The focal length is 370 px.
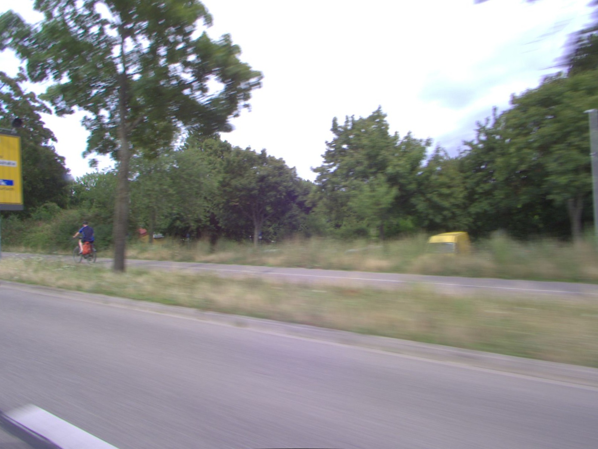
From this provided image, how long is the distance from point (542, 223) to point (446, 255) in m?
20.8

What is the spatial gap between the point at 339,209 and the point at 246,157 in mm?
9240

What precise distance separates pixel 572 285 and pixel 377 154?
1716 centimetres

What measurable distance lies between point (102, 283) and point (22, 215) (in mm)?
34674

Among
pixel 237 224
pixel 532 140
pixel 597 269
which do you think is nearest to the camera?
pixel 597 269

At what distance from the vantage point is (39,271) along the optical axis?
11498mm

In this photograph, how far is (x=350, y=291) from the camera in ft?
23.8

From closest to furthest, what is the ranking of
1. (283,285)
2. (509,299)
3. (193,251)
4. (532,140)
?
(509,299) < (283,285) < (193,251) < (532,140)

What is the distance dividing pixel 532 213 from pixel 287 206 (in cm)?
2049

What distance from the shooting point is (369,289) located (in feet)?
24.7

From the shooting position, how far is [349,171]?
26.1 m

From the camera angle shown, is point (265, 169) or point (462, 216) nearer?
point (462, 216)

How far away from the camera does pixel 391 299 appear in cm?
689

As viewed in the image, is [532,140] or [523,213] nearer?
[532,140]

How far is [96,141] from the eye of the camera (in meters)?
13.2

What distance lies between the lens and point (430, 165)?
25.4m

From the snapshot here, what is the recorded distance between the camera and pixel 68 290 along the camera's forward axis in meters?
9.24

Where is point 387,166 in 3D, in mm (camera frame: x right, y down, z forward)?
(5749, -3645, 24027)

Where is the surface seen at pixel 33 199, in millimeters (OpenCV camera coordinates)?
(-26656, -2347, 36717)

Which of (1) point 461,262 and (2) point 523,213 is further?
(2) point 523,213

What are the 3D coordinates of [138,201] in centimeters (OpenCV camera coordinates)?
(-997, -135, 2285)

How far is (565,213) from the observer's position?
947 inches

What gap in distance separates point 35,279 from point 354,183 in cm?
1837
